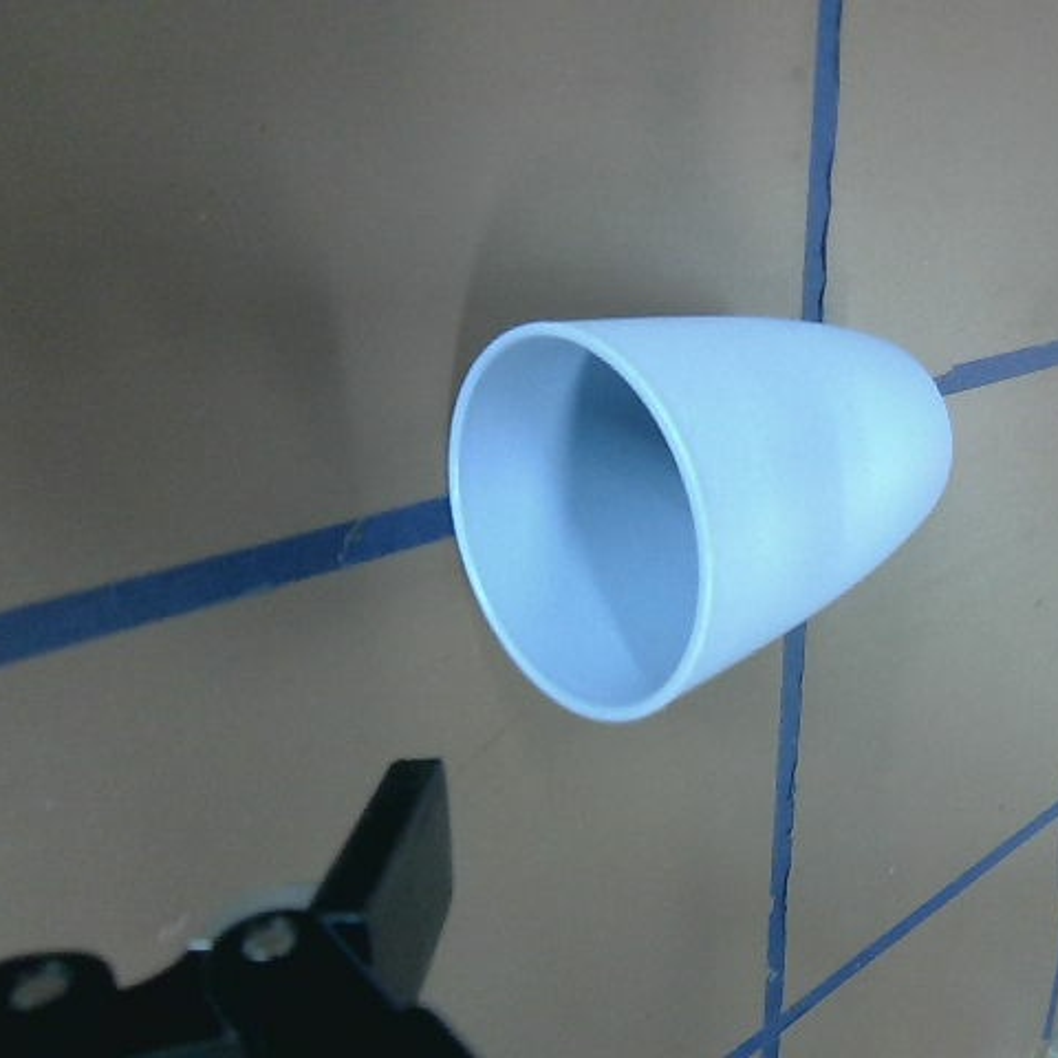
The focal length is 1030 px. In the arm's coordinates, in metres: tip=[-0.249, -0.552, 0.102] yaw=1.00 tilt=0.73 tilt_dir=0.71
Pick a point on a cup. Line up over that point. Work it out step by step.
Cup: pixel (646, 563)
Going straight down, the gripper lands at: (465, 580)
Error right in the image ≈ 0.042 m
Error up in the image ≈ -0.005 m
Image right, in the arm's axes = (cos(yaw), sin(yaw)) = (cos(1.00), sin(1.00)) = (0.540, 0.841)
Image up, in the arm's axes = (-sin(yaw), cos(yaw)) = (-0.841, 0.540)
Move = error right × image right + error up × image up = 0.042 × (0.540, 0.841) + (-0.005) × (-0.841, 0.540) = (0.027, 0.033) m
Goal = tip + move = (-0.249, -0.552) + (0.027, 0.033) = (-0.222, -0.519) m
Length of the move = √(0.027² + 0.033²) = 0.043 m
Lined up already (within 0.02 m)? 0.043 ≥ 0.02, so no
